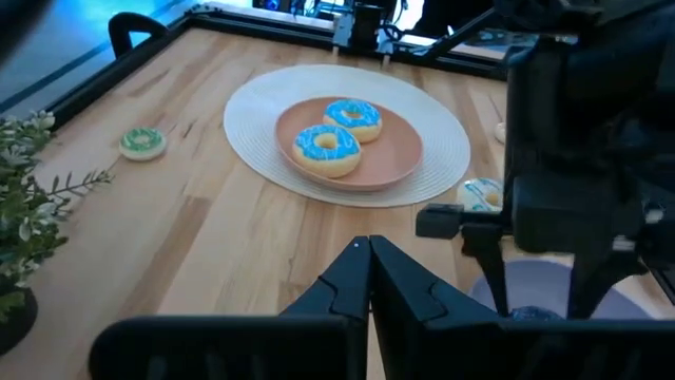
### Give me the range from the camera to the spot at pixel (552,210).
18.1 cm

### Camera-to-spot at pixel (276,164) range?
42.5 cm

### distance the spot at pixel (422,88) and the spot at pixel (276,164)
36.5 cm

### i need the depth for the spot at pixel (379,184)
38.5 cm

### What's nearer the camera in this picture, the spot at pixel (94,269) or the spot at pixel (422,88)?
the spot at pixel (94,269)

### Find the depth of the spot at pixel (69,67).
222.7 cm

### Guess how far the spot at pixel (121,215) is from the lens.
33.9 cm

### Please give distance of the spot at pixel (69,67) from the spot at pixel (94,269).
264.7 cm

